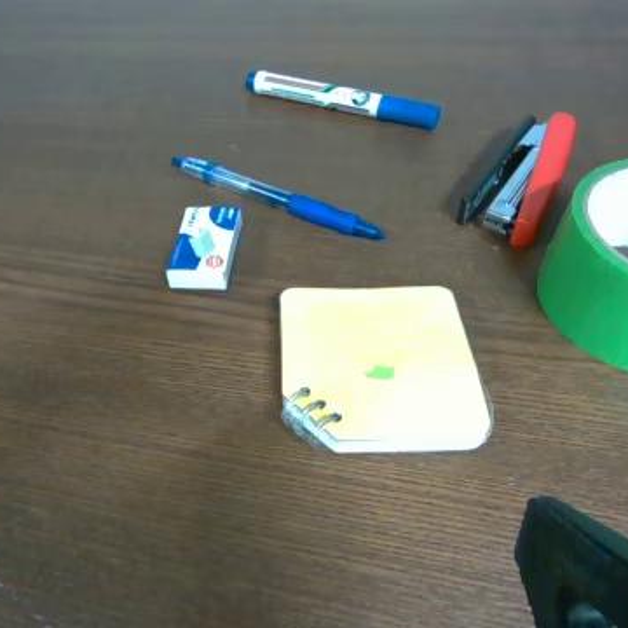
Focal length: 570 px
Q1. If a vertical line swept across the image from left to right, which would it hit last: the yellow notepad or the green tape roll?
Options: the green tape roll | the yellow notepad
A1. the green tape roll

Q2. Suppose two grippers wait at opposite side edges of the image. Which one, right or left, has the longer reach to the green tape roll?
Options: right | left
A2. left

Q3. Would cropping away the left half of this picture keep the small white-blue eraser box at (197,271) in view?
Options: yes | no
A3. no

